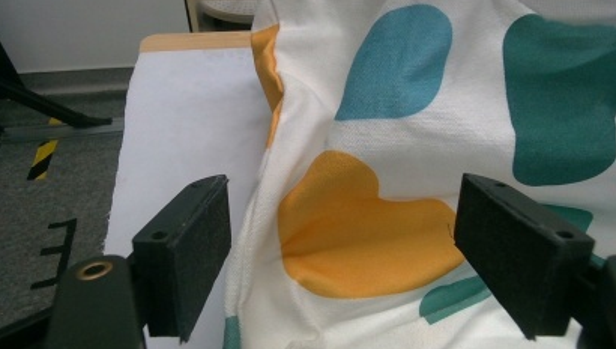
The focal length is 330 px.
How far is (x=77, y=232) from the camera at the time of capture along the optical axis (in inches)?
35.27

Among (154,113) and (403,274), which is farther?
(154,113)

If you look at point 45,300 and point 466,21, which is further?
point 45,300

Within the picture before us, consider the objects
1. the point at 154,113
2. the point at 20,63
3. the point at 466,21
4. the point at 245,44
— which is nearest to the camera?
the point at 466,21

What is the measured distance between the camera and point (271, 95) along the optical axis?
232mm

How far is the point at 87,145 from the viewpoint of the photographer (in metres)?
1.131

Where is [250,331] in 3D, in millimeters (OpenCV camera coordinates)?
(-27, 73, 152)

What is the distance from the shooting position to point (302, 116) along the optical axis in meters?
0.195

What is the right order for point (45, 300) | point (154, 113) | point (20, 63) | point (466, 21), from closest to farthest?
point (466, 21)
point (154, 113)
point (45, 300)
point (20, 63)

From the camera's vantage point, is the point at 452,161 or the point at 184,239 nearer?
the point at 184,239

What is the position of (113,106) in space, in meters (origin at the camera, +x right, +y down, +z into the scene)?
(-0.762, -0.268, 1.277)

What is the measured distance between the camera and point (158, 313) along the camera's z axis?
0.069 metres

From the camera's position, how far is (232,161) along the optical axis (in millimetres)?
263

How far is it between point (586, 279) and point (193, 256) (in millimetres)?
84

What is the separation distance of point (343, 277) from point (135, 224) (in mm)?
139

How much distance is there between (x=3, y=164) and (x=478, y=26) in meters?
1.382

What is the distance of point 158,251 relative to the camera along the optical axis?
66mm

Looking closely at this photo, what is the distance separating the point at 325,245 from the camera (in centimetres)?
18.9

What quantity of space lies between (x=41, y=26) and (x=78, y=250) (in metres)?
0.857

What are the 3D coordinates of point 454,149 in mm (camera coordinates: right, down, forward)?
(68, -12, 152)

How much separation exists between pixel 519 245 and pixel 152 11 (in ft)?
4.806

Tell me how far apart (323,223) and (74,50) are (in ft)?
4.849

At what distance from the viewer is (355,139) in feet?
0.503
